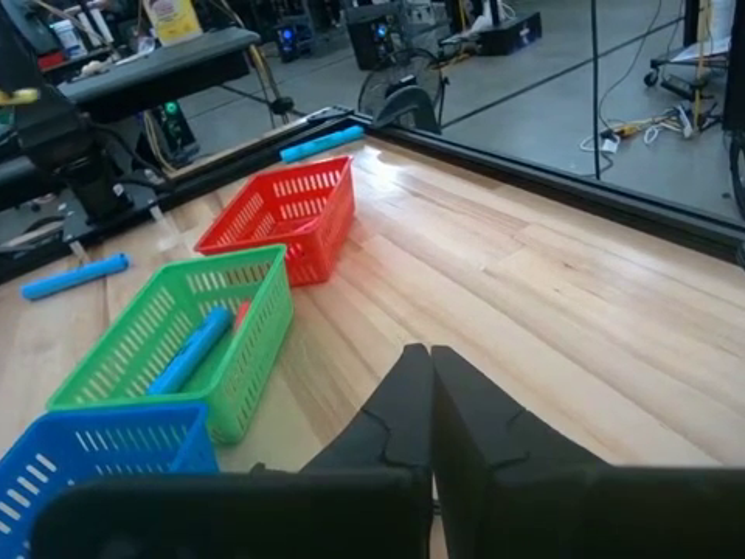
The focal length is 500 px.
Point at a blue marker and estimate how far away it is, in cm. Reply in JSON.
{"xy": [114, 264], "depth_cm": 56.0}
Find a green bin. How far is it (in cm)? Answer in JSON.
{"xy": [241, 277], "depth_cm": 39.8}
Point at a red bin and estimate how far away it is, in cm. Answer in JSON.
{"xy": [289, 210], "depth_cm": 53.7}
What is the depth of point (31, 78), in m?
0.564
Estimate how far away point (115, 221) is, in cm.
65.5
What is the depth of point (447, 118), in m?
3.432
